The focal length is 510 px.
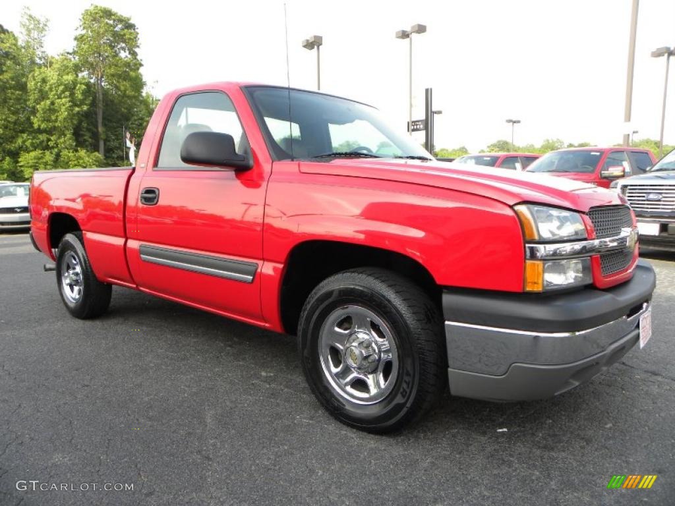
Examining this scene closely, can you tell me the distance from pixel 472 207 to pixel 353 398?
109 cm

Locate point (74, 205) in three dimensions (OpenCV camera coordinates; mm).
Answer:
(-2109, -378, 4062)

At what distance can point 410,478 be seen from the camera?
2.04 m

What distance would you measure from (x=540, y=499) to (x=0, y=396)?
9.20 feet

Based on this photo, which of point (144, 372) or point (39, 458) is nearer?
point (39, 458)

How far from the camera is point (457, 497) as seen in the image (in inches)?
75.7

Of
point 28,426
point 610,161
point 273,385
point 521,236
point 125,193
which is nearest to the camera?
point 521,236

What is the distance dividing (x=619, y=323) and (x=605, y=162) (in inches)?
340

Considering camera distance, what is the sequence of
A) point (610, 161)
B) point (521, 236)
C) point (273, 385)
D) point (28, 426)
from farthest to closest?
point (610, 161) > point (273, 385) > point (28, 426) > point (521, 236)

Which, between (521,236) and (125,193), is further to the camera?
(125,193)

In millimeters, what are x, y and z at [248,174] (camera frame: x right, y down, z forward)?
(-490, -429, 2775)

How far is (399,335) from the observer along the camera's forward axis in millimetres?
2199

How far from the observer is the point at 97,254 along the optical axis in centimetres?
388

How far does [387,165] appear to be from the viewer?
251 cm

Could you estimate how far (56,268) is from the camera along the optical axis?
462 cm

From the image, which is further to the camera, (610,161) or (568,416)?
(610,161)

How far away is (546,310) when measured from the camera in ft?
6.22

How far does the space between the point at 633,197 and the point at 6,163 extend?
35.2m

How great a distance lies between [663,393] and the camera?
9.16 ft

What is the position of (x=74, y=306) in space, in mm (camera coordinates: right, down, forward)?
(-2283, 460, 4387)

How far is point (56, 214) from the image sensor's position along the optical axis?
4477mm

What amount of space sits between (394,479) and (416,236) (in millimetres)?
986

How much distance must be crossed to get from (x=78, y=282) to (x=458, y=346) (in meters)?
3.54
